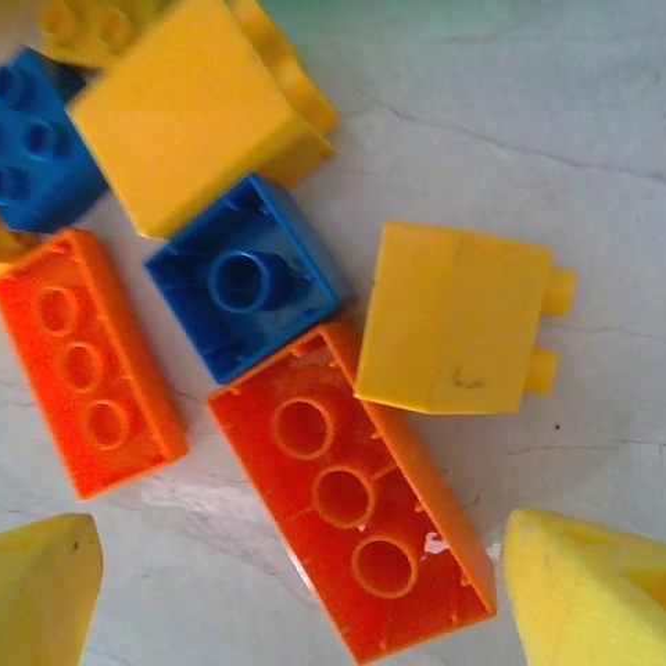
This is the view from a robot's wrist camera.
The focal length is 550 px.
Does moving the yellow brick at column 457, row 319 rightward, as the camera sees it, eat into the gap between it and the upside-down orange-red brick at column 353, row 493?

no

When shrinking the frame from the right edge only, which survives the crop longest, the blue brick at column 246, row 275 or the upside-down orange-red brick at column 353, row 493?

the blue brick

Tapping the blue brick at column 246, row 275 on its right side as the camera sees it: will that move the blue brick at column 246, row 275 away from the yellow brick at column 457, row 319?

yes

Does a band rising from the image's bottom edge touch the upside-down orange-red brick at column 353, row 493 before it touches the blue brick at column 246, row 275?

yes

